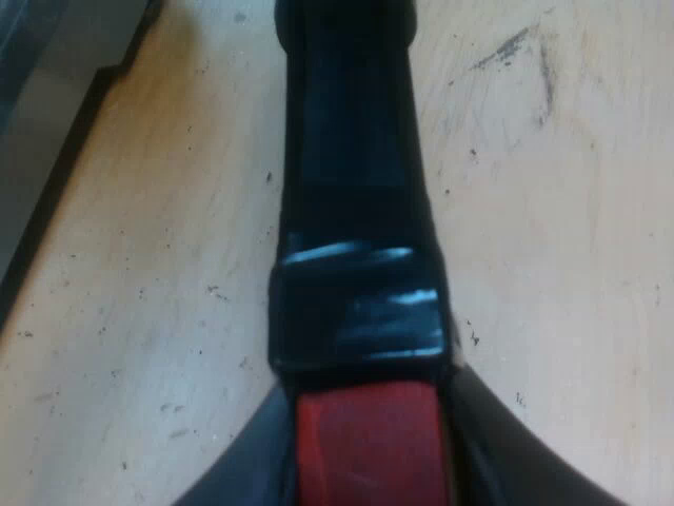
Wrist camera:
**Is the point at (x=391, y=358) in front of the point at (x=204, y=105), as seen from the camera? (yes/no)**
yes

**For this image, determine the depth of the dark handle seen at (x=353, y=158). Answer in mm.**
101 mm

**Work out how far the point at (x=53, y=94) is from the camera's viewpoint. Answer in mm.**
234 mm

